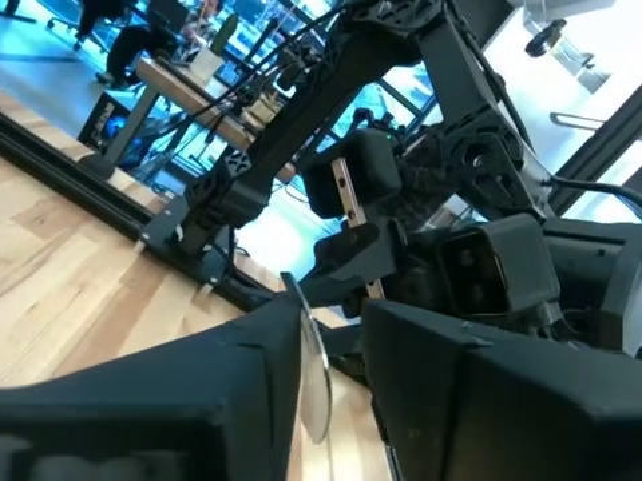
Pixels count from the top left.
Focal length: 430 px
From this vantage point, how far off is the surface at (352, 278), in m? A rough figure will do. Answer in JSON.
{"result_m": 0.23}
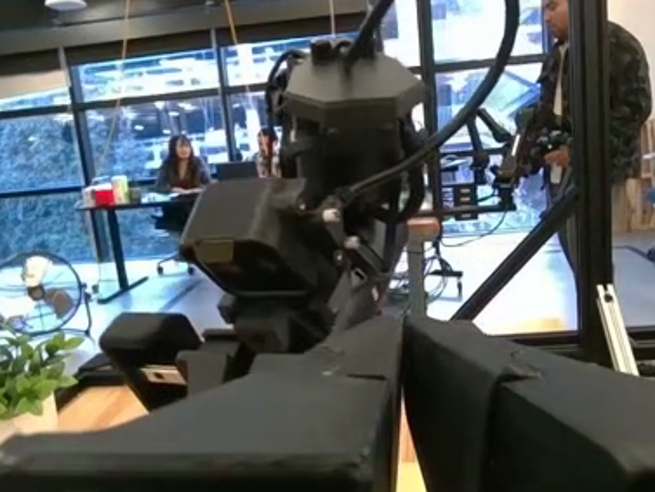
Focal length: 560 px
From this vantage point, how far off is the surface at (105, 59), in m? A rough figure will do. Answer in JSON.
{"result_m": 4.66}
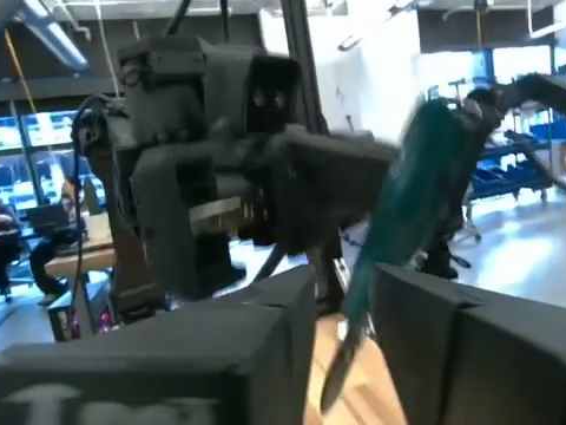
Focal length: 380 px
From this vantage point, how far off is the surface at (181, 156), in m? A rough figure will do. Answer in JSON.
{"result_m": 0.15}
